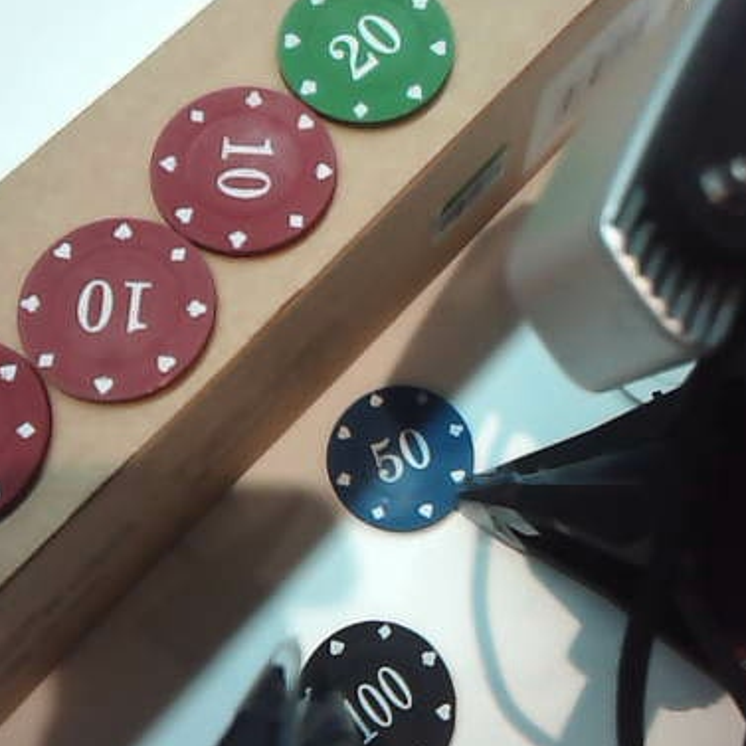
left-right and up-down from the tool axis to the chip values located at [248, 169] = left 0.8 inches, then up 0.8 inches
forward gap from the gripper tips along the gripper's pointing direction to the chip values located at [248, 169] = 4.5 inches
